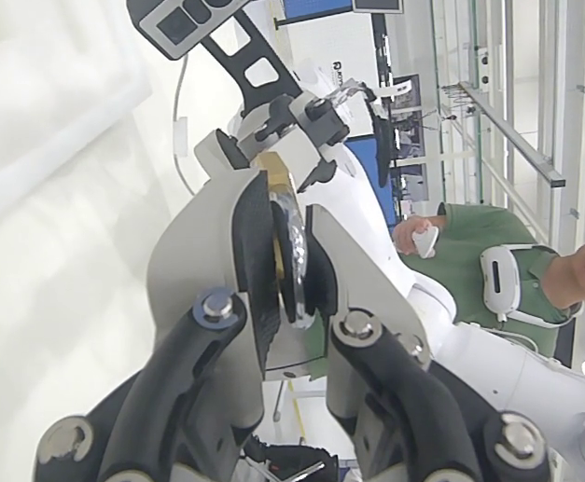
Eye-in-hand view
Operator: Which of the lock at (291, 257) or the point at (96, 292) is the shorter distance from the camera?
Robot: the lock at (291, 257)
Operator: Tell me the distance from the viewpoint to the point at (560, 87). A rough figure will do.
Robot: 4.33 metres
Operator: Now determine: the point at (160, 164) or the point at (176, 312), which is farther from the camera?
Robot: the point at (160, 164)
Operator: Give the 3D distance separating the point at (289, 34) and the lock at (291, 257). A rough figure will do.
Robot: 4.04 metres
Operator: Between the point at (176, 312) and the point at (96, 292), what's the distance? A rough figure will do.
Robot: 0.33 metres
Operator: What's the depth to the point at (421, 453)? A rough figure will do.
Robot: 0.07 metres
